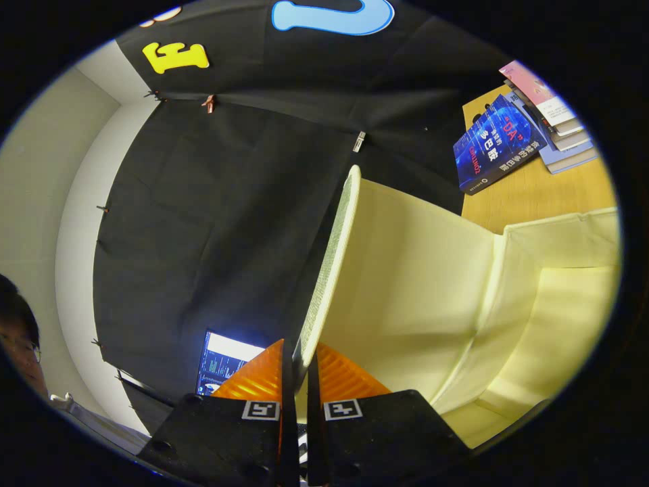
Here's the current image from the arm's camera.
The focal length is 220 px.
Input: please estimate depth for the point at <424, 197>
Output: 914 mm
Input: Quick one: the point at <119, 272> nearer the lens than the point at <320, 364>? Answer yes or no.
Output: no
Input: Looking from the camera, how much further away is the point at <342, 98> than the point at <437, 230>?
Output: 560 mm
